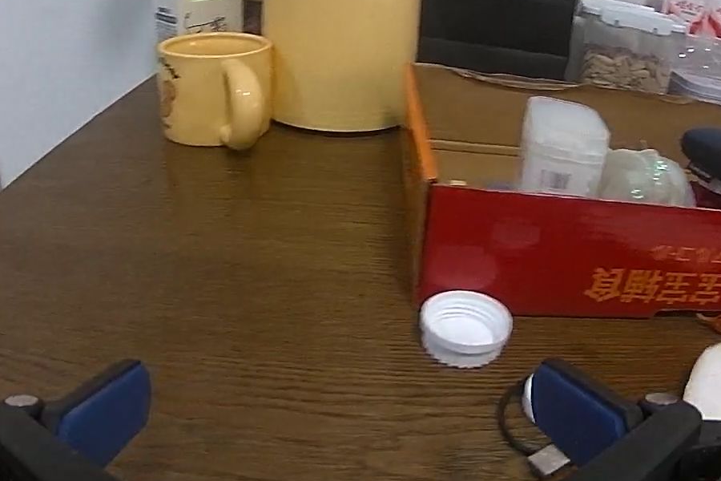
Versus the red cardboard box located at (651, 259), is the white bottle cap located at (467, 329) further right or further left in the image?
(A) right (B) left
(B)
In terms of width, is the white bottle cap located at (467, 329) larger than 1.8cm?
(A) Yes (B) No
(A)
